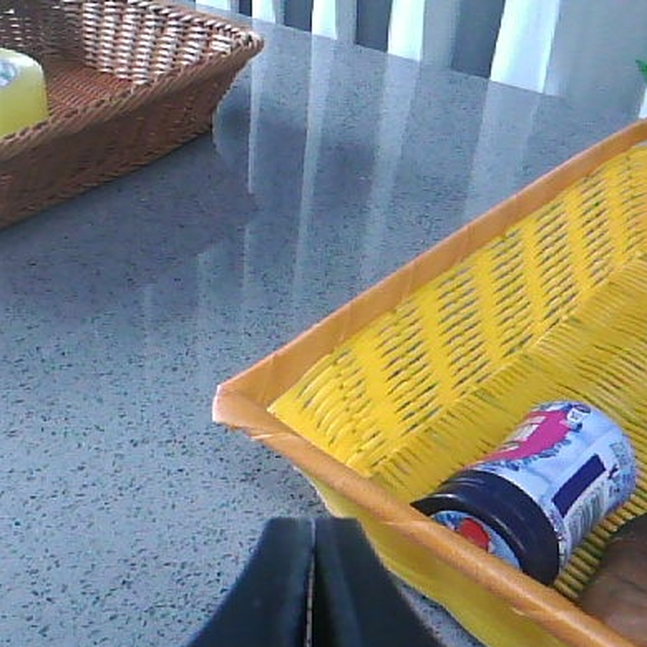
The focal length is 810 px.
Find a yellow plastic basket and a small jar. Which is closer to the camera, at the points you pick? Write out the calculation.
Yellow plastic basket: at (579, 291), depth ≈ 44.5 cm
Small jar: at (528, 501), depth ≈ 26.5 cm
Depths: 26.5 < 44.5
Closer: small jar
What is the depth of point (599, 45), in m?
0.702
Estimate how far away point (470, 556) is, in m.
0.224
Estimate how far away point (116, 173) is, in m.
0.549
